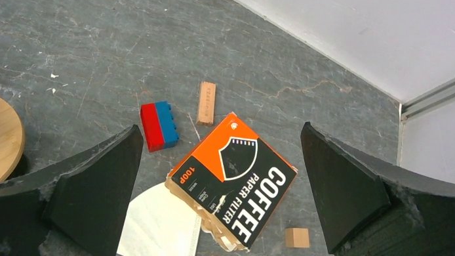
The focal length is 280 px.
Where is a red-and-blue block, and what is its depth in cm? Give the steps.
Position in the image: (157, 117)
Endpoints: (153, 103), (164, 148)
Apparent size = sqrt((164 - 153)**2 + (148 - 103)**2) = 46 px
Real size ~ 6.7 cm
Distance = focal length * real size / apparent size = 280 * 6.7 / 46 = 40.8 cm
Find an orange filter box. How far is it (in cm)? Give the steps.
Position in the image: (232, 178)
Endpoints: (193, 149), (269, 216)
Apparent size = sqrt((269 - 193)**2 + (216 - 149)**2) = 101 px
Real size ~ 13.3 cm
Distance = focal length * real size / apparent size = 280 * 13.3 / 101 = 36.9 cm
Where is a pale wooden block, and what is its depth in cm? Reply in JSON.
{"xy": [207, 98], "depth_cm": 46.9}
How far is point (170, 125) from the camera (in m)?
0.410
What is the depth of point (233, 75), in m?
0.524
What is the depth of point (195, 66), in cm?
50.7
